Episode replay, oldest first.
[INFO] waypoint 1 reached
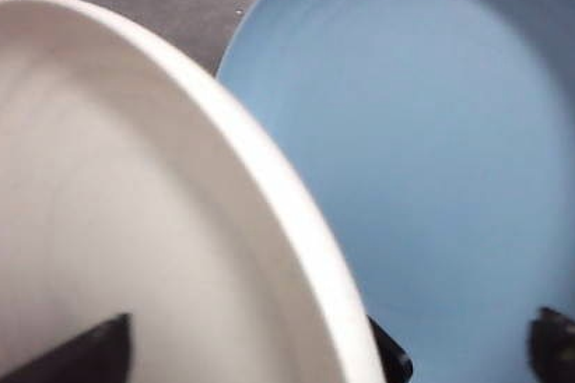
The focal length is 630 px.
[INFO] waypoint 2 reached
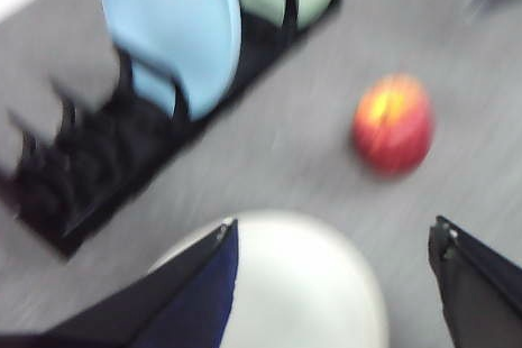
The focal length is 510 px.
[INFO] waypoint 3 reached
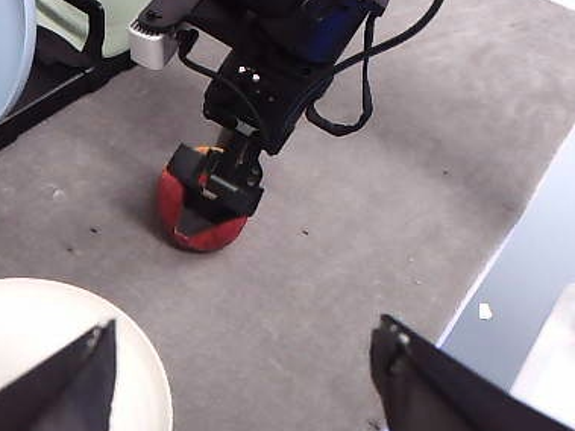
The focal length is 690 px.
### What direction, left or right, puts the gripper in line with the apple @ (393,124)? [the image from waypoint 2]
right

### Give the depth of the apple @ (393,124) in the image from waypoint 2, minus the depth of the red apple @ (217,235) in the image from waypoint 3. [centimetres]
-7.8 cm

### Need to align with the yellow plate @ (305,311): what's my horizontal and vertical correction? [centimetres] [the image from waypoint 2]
left 2.4 cm, then down 20.0 cm

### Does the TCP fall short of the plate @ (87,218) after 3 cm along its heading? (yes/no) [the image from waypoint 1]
yes

